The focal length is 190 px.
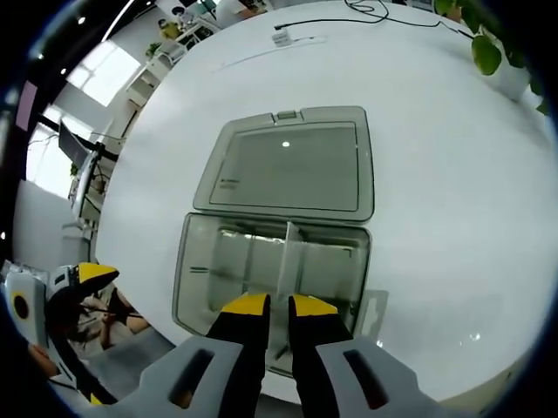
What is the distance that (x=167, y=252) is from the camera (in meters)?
0.232

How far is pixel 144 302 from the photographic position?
234 mm

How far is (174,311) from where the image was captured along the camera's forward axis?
145mm

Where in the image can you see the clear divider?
(289, 252)

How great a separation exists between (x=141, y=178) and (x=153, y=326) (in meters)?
0.310

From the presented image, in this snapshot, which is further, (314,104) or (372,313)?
(314,104)

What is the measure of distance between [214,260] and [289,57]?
1.203ft

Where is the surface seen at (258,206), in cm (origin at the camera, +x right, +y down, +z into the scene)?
(-1.8, -0.5, 15.8)

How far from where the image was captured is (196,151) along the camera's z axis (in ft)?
0.866

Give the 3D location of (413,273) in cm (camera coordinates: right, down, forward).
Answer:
(11.6, 5.3, 12.2)

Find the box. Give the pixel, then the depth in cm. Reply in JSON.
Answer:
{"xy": [184, 279], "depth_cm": 15.9}

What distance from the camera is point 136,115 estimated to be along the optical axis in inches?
119.03

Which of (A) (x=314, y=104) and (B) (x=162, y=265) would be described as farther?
(B) (x=162, y=265)

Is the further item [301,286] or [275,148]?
[275,148]

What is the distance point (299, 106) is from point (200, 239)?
0.201m

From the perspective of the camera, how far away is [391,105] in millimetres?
166

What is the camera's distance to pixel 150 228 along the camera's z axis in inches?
10.44

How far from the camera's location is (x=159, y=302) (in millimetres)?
218

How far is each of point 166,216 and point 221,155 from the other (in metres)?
0.143
